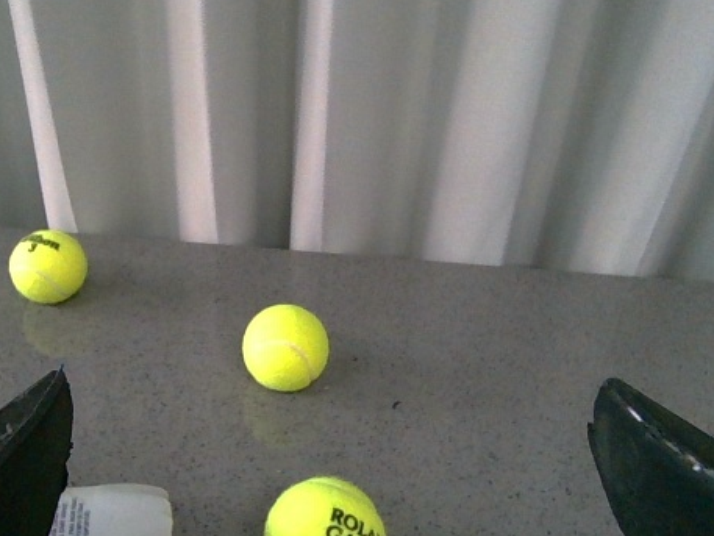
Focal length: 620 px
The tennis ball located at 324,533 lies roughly 243 millimeters from the fingertips.
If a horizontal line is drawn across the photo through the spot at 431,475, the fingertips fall above it.
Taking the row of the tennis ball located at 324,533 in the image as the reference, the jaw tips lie above it.
